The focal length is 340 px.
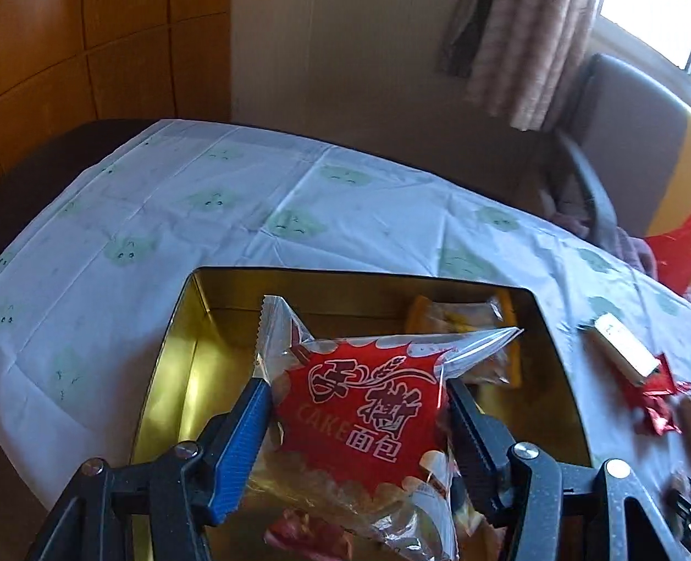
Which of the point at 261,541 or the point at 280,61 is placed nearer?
the point at 261,541

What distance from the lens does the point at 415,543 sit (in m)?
0.088

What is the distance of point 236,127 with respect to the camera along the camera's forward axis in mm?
517

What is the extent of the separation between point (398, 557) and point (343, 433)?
0.144 m

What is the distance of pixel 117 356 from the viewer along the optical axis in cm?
23.1

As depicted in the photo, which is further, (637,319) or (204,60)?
(204,60)

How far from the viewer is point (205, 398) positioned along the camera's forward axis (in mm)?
220

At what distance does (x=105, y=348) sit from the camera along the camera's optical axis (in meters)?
0.233

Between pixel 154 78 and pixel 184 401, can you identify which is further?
pixel 154 78

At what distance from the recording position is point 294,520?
0.153 metres

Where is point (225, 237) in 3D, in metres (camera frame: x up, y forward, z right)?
(0.045, 0.332, -0.124)

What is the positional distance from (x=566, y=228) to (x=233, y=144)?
0.823m

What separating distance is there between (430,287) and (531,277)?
172 millimetres

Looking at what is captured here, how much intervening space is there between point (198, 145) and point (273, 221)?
24.9 cm

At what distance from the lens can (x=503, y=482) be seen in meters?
0.063

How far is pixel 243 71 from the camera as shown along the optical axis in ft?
4.448

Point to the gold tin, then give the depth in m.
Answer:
[170, 376], 0.195 m

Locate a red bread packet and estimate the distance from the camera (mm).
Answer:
[362, 420], 98 mm

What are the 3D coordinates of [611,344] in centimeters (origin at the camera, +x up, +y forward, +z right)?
(-6.5, 26.9, 27.9)
